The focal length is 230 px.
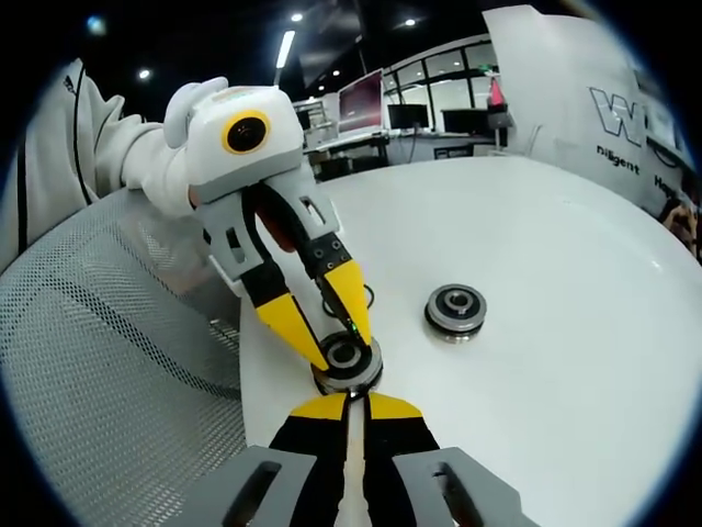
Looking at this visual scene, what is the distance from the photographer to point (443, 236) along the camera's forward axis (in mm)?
253

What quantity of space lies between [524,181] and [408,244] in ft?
1.502

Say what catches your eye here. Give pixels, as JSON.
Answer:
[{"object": "black rubber ring", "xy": [372, 294]}]

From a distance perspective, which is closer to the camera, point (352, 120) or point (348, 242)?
point (348, 242)

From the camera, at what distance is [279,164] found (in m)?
0.130

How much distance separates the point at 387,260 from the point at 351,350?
124 mm

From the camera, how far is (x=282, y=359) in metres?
0.152

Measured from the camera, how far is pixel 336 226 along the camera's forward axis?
0.138 m

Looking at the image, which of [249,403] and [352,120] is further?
[352,120]

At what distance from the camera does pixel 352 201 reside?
0.408 m

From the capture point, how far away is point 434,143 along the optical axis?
1.715 m

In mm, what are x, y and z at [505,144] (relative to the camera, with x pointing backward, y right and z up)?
(-1723, 1569, 1398)

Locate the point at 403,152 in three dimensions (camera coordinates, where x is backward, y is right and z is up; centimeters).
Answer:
(-206.6, 50.0, 128.8)

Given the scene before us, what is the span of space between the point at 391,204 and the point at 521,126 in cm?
231.8

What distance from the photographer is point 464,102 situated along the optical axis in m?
2.409

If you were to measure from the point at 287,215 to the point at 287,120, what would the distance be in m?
0.061

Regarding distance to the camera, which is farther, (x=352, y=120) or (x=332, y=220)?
(x=352, y=120)

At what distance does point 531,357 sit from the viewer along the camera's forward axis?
11.4 cm
